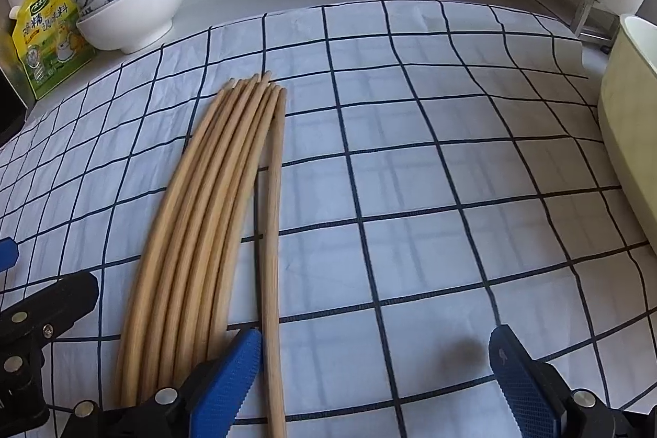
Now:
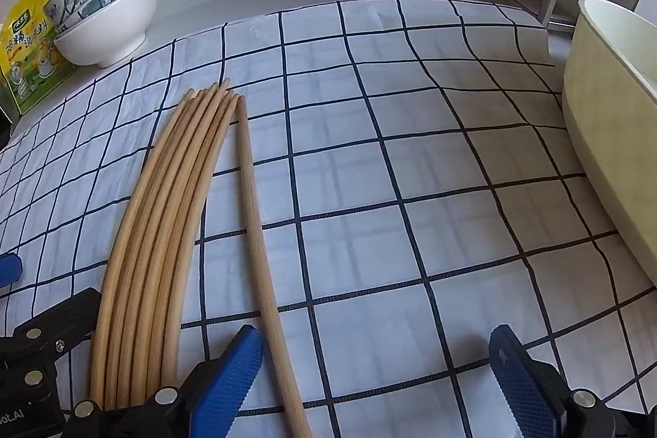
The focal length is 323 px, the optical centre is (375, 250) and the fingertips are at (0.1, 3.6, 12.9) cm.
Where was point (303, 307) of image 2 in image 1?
[369, 308]
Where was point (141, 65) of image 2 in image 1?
[173, 51]
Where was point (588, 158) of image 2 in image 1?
[625, 172]
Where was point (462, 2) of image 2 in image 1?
[500, 9]
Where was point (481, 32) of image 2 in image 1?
[520, 41]
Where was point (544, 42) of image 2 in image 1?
[578, 53]
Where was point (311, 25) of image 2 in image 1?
[355, 22]
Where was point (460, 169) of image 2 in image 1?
[511, 177]
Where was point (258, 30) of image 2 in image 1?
[300, 22]
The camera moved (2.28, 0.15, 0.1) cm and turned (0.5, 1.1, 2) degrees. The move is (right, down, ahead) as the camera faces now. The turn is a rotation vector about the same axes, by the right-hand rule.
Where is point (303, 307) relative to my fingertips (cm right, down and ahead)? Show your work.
Match in image 1: (369, 308)
Lens distortion: small
With the camera's turn undone = (369, 308) rotated by (-0.5, -1.1, -2) degrees = (365, 311)
Disparity in x = 365 - 303 = 62 px
Pixels from centre = 365 - 375 = -10 px
Depth = (focal length * move right - pixels from centre * move ahead) / disparity = (323 * 2.28 - (-10) * 0.1) / 62 = (736.44 - (-1)) / 62 = 737.44 / 62 = 11.9 cm
Right of the camera = (x - centre x) * depth / focal length = (303 - 375) * 11.9 / 323 = -2.7 cm
Down from the camera = (y - centre y) * depth / focal length = (307 - 250) * 11.9 / 323 = 2.1 cm
Offset = (right, down, depth) - fingertips = (-2.7, 2.1, 11.9) - (0.1, 3.6, 12.9) = (-2.8, -1.5, -1.0) cm
Is that point where the fingertips would close? maybe
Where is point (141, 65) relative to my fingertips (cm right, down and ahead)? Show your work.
Match in image 1: (173, 51)
Lens distortion: too large to triangulate
Estimated depth ~ 17.4 cm
Right of the camera ~ -18.8 cm
Down from the camera ~ -14.8 cm
Offset = (right, down, depth) - fingertips = (-18.8, -14.8, 17.4) - (0.1, 3.6, 12.9) = (-18.9, -18.4, 4.5) cm
Is that point where the fingertips would close? no
